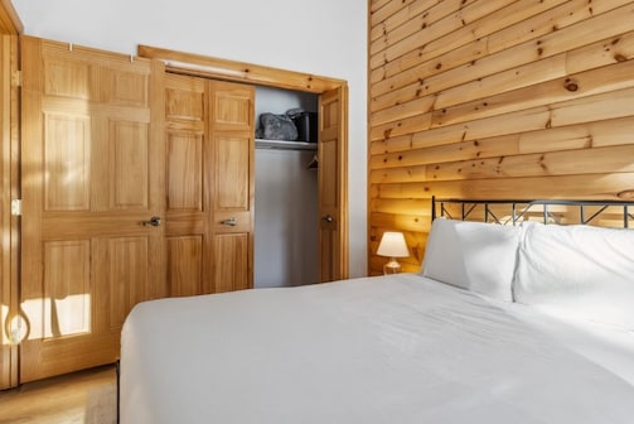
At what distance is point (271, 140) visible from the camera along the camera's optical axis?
379cm

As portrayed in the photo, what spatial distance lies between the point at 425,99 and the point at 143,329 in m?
2.52

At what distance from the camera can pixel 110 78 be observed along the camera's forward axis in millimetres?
2463

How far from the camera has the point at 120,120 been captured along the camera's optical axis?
8.21 ft

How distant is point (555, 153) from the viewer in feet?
6.90

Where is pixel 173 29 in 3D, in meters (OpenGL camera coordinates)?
(-1.10, 1.38, -2.76)

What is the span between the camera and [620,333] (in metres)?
1.40

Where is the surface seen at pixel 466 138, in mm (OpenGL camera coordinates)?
(1021, 506, -2584)

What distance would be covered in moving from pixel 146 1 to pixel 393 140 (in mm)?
2209

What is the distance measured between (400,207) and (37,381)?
9.40 feet

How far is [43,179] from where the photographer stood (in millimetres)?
2251

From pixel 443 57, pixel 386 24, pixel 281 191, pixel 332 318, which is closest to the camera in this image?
pixel 332 318

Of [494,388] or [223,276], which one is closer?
[494,388]

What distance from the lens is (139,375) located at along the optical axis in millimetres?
1077

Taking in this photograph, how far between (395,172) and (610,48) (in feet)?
5.42

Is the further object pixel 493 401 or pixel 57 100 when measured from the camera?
pixel 57 100

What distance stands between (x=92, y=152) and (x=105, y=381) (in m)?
1.48

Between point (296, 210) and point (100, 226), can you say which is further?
point (296, 210)

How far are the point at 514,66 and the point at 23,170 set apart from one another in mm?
3055

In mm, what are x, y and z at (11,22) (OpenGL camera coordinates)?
(-1781, 1107, -2080)

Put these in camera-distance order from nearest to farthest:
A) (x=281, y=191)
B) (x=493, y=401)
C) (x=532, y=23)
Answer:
(x=493, y=401)
(x=532, y=23)
(x=281, y=191)

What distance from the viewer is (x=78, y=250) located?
238cm

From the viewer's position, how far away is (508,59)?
91.1 inches
